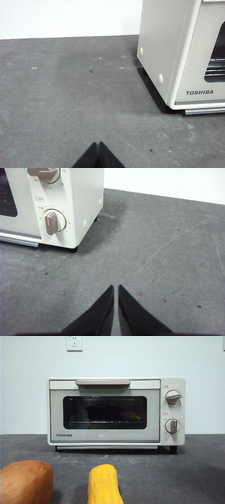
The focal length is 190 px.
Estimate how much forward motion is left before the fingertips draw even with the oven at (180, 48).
15.6 centimeters
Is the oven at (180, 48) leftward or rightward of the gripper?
right
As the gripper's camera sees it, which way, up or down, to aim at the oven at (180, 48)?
up
